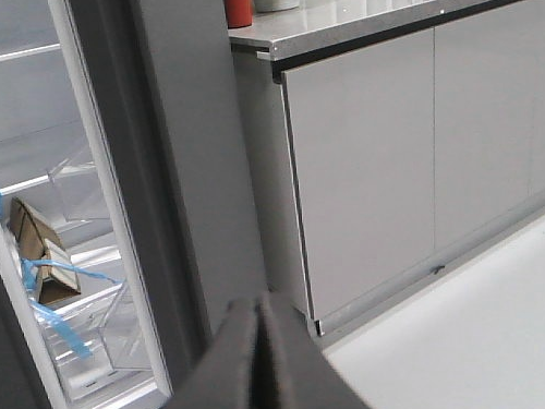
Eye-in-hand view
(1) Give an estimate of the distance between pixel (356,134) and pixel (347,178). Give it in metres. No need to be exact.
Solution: 0.1
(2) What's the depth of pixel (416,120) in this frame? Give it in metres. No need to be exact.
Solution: 1.4
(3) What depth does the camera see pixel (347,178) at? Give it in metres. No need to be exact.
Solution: 1.3
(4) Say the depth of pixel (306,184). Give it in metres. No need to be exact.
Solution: 1.3
